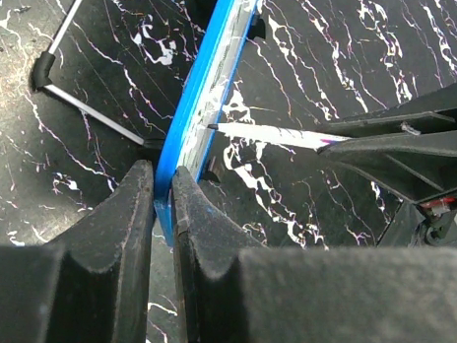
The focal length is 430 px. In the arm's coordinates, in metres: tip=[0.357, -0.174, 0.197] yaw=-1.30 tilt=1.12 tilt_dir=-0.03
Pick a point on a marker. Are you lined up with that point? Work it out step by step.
Marker: pixel (269, 137)
Going straight down, the gripper lands at: (33, 180)
Offset right in the image ≈ 0.113 m
Offset up in the image ≈ 0.025 m
Image right, in the arm's axes = (cos(yaw), sin(yaw)) = (cos(-1.30), sin(-1.30)) = (0.267, -0.964)
Image up, in the arm's axes = (-sin(yaw), cos(yaw)) = (0.964, 0.267)
Move = offset right × image right + offset up × image up = 0.113 × (0.267, -0.964) + 0.025 × (0.964, 0.267) = (0.054, -0.102) m
Goal = tip + move = (0.357, -0.174) + (0.054, -0.102) = (0.411, -0.276) m
Length of the move = √(0.054² + (-0.102)²) = 0.115 m
Lined up (within 0.02 m)? 0.115 ≥ 0.02, so no
